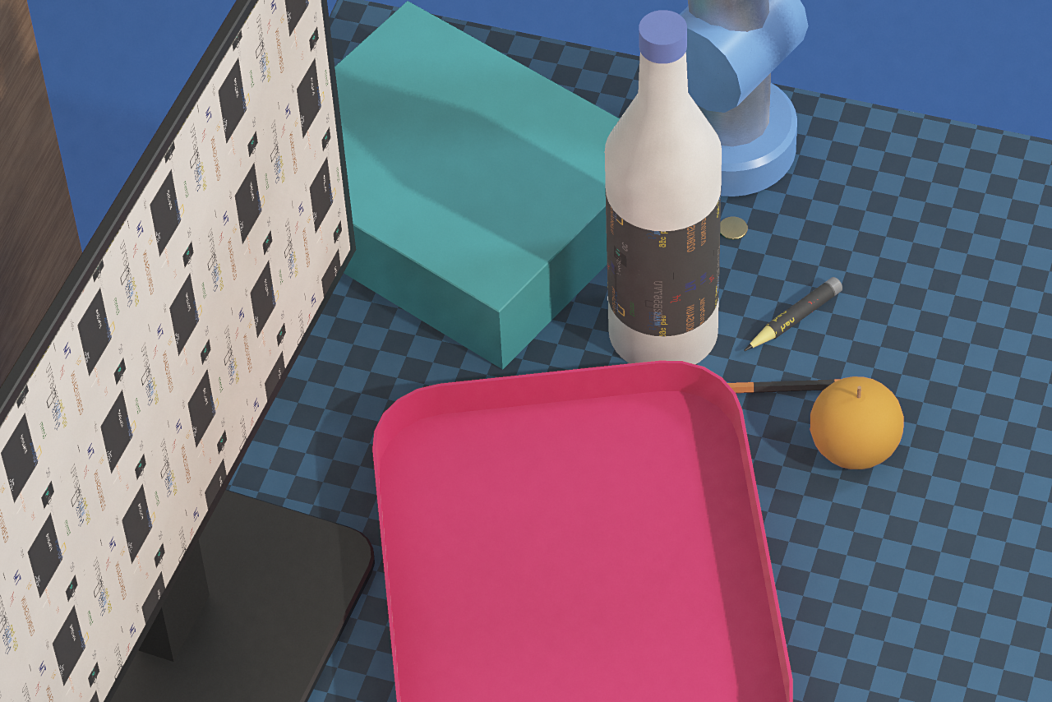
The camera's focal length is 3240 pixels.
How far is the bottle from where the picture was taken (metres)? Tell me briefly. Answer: Around 2.10 m.
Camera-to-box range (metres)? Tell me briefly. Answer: 2.26 m or so.
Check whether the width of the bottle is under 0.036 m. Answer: Nope
